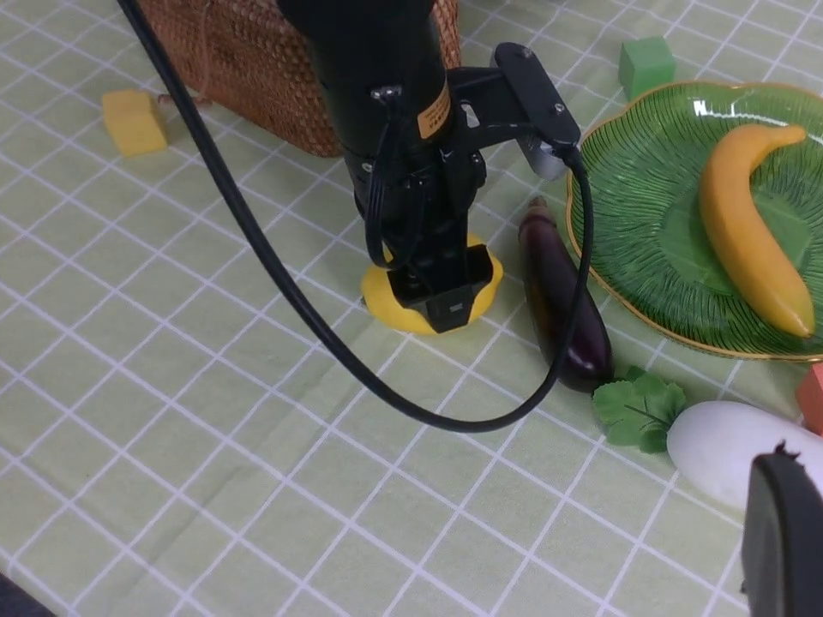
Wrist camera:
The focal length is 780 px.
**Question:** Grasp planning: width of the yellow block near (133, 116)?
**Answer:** 40 millimetres, roughly.

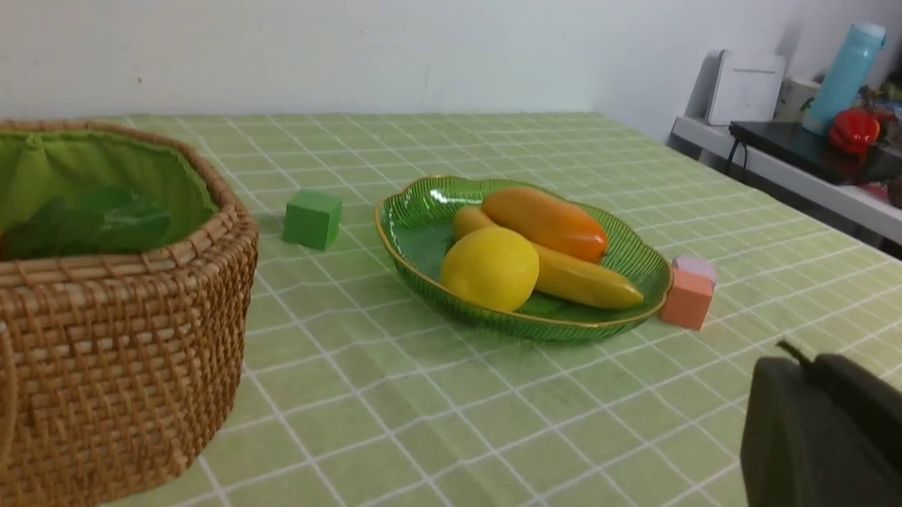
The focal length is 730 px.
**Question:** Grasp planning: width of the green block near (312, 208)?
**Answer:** 42 millimetres, roughly.

